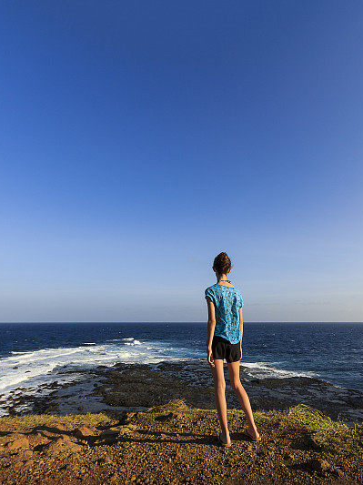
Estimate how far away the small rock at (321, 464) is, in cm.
407.8
